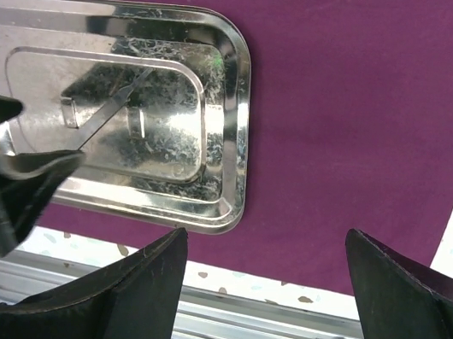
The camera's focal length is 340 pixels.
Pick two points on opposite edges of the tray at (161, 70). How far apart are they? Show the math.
Actual size ≈ 16.9 cm
Opposite edges: (108, 212), (123, 2)
Apparent size = sqrt((123 - 108)^2 + (212 - 2)^2) = 211 px
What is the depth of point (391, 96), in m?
0.206
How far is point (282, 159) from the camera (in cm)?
24.3
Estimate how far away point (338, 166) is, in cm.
23.5
